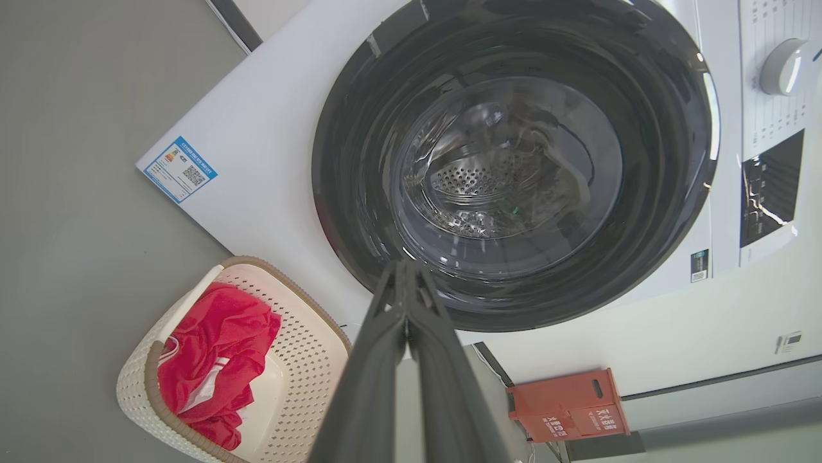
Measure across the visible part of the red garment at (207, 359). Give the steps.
Real size ≈ 10.7 cm
Endpoints: (179, 349), (256, 376)
Size in the image = √((256 − 179)² + (376 − 349)²) = 82 px
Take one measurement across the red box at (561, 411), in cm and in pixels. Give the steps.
Real size ≈ 48.0 cm
Endpoints: (515, 420), (620, 401)
Size in the image = √((620 − 515)² + (420 − 401)²) = 107 px
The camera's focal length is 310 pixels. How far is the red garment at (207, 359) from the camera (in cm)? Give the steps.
Depth = focal length × real size ÷ size in the image = 310 × 10.7 ÷ 82 = 40.5 cm
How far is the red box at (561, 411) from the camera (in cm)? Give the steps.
Depth = focal length × real size ÷ size in the image = 310 × 48.0 ÷ 107 = 139.1 cm
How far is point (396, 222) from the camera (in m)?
0.456
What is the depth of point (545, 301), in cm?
47.7
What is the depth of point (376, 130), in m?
0.374
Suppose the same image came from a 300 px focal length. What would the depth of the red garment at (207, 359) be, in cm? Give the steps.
Depth = focal length × real size ÷ size in the image = 300 × 10.7 ÷ 82 = 39.1 cm
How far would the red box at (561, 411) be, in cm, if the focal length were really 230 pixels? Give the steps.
Depth = focal length × real size ÷ size in the image = 230 × 48.0 ÷ 107 = 103.2 cm
